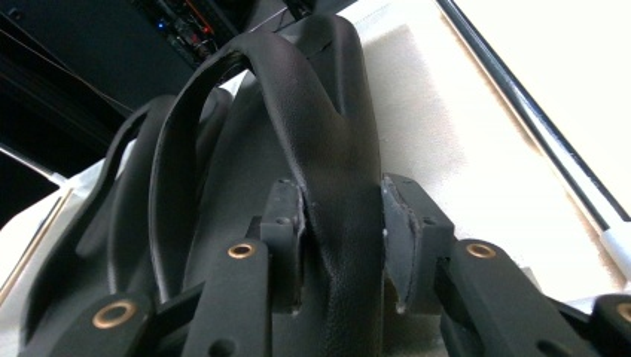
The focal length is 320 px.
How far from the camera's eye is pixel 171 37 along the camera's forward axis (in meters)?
1.571

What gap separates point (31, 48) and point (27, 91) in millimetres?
163

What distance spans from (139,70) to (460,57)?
1615 millimetres

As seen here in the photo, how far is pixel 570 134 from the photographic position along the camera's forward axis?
4.84 inches

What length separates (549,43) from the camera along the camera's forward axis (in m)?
0.152

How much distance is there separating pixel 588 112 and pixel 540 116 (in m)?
0.016

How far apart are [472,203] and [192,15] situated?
2.063 meters

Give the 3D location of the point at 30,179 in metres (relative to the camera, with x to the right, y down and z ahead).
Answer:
(-1.112, 0.004, 1.254)

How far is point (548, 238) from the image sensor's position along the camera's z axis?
0.349 feet

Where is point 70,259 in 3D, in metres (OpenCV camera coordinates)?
(-0.163, 0.055, 0.215)

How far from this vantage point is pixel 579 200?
4.24 inches

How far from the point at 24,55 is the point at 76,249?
1400 mm

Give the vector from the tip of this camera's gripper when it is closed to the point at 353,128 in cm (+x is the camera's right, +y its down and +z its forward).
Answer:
(0.5, -2.4, 0.2)

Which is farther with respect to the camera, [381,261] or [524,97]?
[524,97]

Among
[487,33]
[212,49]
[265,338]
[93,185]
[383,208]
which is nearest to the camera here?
[265,338]

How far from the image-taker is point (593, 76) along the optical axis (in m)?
0.133

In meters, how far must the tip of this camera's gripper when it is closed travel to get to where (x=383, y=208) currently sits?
0.020

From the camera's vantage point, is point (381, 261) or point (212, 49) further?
point (212, 49)

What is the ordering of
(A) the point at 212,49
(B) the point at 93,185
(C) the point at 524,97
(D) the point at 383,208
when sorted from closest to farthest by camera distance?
1. (D) the point at 383,208
2. (C) the point at 524,97
3. (B) the point at 93,185
4. (A) the point at 212,49

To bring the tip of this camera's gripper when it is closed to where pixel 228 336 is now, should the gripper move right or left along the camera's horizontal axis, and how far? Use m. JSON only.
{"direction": "left", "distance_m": 0.022}

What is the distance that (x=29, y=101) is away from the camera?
46.56 inches

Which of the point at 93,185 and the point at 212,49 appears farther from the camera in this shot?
the point at 212,49

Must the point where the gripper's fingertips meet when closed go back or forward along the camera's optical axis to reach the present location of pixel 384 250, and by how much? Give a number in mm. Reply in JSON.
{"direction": "back", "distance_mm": 21}

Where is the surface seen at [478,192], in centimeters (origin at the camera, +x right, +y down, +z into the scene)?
(6.5, 0.6, 12.7)

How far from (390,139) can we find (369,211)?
8.3 cm

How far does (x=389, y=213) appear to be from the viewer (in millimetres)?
91

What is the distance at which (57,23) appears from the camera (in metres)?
1.225
